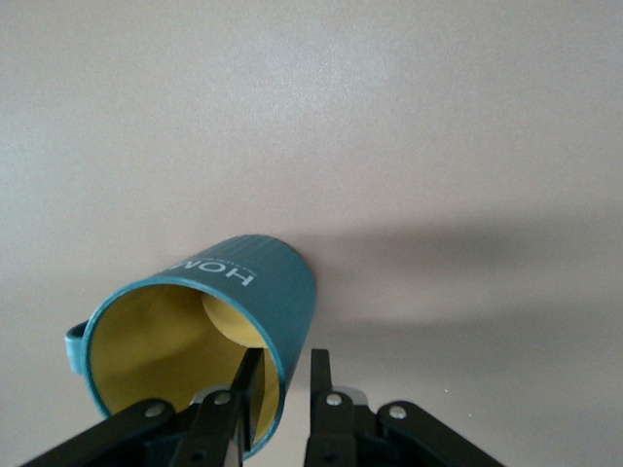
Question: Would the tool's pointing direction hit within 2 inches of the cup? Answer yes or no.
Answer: no

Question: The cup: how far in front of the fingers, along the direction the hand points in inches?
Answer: 2.0

